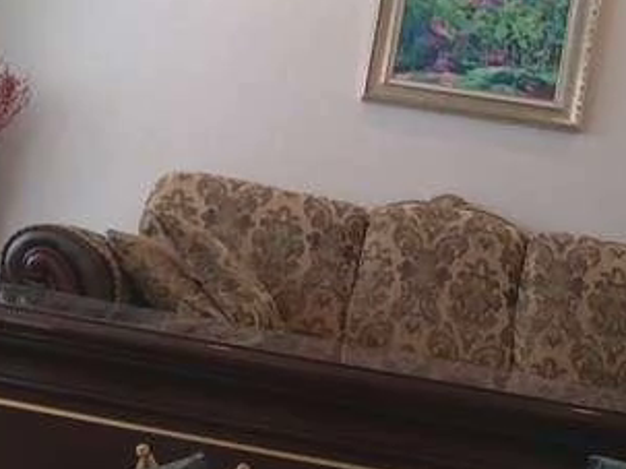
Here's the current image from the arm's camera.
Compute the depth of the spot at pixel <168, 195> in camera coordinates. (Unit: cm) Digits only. 278.2
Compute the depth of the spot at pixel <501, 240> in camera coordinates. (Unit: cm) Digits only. 264.4
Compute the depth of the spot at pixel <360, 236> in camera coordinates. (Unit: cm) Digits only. 270.8
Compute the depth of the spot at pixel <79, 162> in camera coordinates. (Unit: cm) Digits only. 315.3
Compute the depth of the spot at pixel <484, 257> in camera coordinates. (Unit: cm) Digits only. 261.9
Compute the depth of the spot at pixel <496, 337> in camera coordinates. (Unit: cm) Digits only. 253.4
